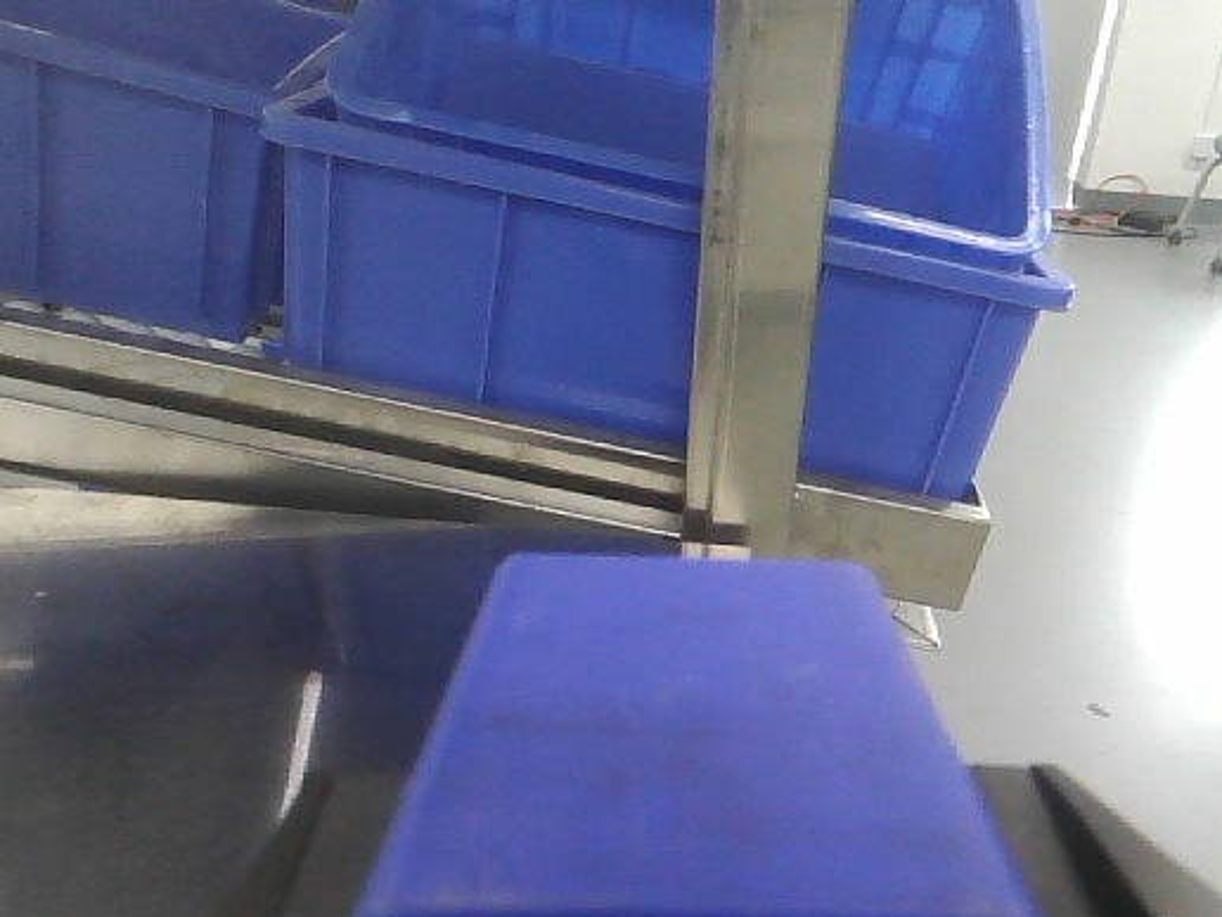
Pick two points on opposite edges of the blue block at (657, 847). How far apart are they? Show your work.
True span ≈ 4.0 cm
Opposite edges: (384, 847), (1002, 847)
Apparent span = 1002 − 384 = 618 px
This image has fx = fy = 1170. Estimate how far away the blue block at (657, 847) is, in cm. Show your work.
Depth = focal length × true span ÷ apparent span = 1170 × 4.0 ÷ 618 = 7.6 cm
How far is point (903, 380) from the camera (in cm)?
71.4
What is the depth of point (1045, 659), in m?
1.910
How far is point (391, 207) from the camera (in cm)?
67.9
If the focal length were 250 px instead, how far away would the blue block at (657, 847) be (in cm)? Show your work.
Depth = focal length × true span ÷ apparent span = 250 × 4.0 ÷ 618 = 1.6 cm
